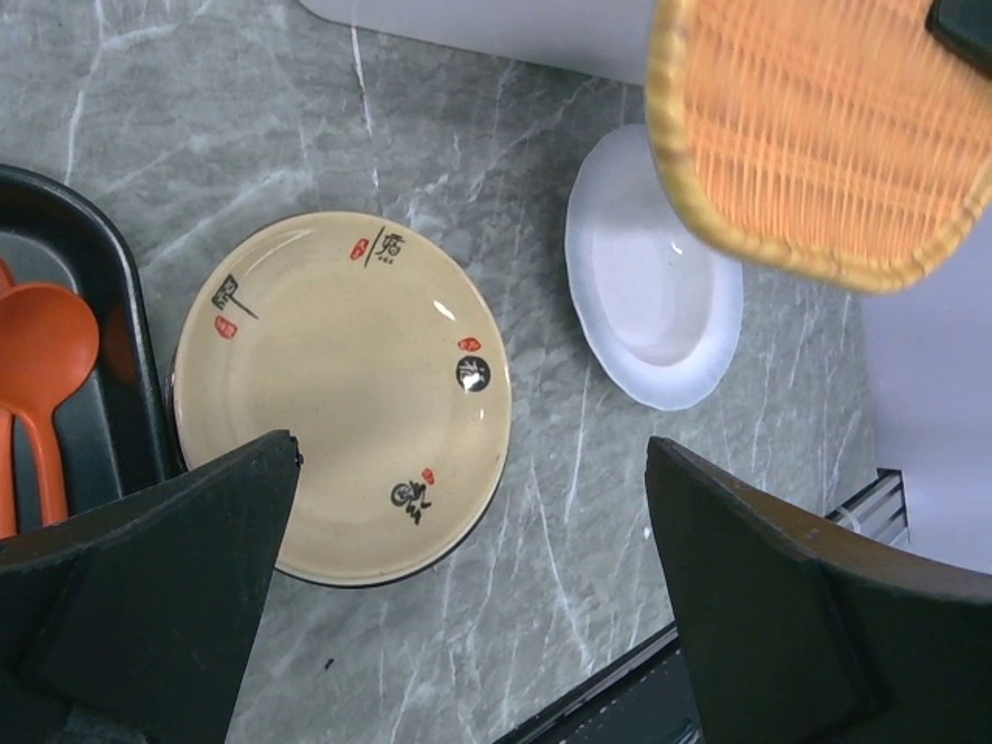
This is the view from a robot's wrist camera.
**Question:** Which half of the photo would a careless crop have to discard to lose the white plate at [659, 298], left or right?
**Answer:** right

**Question:** To push the orange woven squarish plate at [822, 135] off the farther of the photo's left and right edges, which side of it do I poke, right or left?
**Answer:** right

